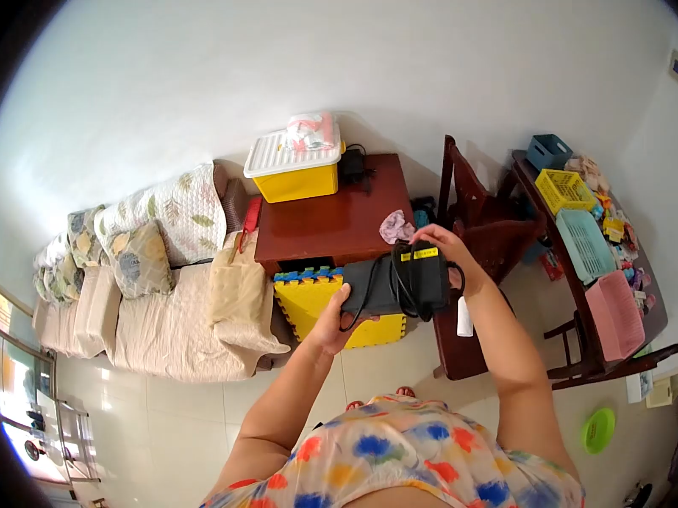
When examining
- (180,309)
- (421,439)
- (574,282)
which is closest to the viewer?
(421,439)

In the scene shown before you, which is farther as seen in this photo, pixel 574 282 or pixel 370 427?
pixel 574 282

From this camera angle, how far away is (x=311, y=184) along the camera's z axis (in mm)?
1038

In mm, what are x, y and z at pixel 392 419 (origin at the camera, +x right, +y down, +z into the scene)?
(69, 228, 302)

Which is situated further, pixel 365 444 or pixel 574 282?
pixel 574 282

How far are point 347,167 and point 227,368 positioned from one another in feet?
3.62

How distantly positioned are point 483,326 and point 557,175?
116.8 centimetres

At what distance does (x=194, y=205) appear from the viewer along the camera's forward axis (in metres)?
1.18

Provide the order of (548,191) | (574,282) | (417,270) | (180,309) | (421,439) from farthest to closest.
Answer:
1. (180,309)
2. (548,191)
3. (574,282)
4. (417,270)
5. (421,439)

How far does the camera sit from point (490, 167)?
1.31 metres

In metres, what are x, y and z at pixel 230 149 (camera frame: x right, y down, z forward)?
(-0.585, -0.551, 1.219)

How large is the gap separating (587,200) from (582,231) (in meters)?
0.26

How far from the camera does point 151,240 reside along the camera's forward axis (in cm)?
121.6

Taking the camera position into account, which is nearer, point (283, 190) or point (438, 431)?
point (438, 431)

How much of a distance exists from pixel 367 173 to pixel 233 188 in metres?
0.66

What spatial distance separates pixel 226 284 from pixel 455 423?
3.631 ft

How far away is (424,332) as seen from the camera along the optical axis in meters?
1.48

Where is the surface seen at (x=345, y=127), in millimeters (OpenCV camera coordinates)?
(22, -607, 1147)

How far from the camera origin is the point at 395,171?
42.75 inches

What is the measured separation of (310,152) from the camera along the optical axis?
96.6 cm

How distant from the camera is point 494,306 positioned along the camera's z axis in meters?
0.36

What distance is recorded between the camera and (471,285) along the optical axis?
39.3 cm

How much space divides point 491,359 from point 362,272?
27.0 centimetres
